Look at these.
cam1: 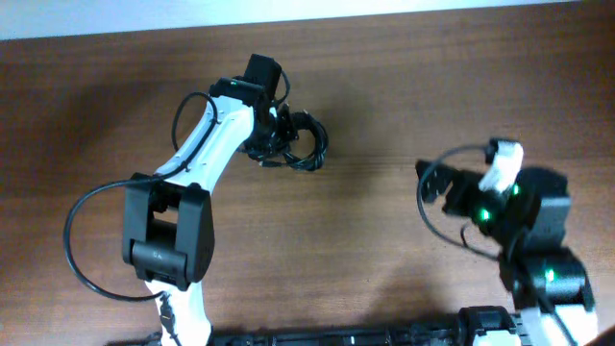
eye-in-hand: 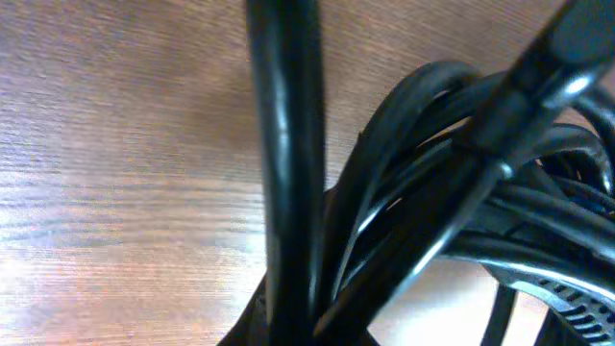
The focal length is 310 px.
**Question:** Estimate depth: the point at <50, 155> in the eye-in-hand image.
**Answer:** 12.0 cm

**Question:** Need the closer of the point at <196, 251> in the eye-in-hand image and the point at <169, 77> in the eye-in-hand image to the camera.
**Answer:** The point at <169, 77> in the eye-in-hand image

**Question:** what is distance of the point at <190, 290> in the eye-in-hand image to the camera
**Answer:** 16.7 cm

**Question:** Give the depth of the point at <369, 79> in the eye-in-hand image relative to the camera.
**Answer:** 14.3 cm

